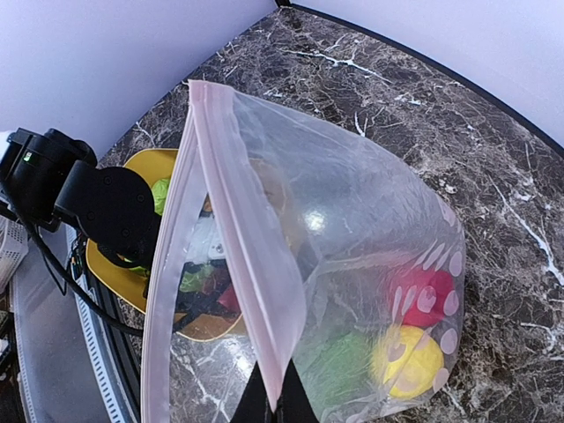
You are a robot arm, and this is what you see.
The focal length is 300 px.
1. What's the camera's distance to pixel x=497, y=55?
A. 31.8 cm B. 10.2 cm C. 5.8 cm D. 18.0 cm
A
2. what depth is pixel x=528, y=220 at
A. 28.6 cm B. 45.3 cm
A
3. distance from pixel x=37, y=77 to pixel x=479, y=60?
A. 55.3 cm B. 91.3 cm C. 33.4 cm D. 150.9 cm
B
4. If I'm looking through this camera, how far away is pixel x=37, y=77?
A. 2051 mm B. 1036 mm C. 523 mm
C
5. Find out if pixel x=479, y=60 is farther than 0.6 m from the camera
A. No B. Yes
A
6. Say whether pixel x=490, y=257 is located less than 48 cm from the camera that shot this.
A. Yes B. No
A
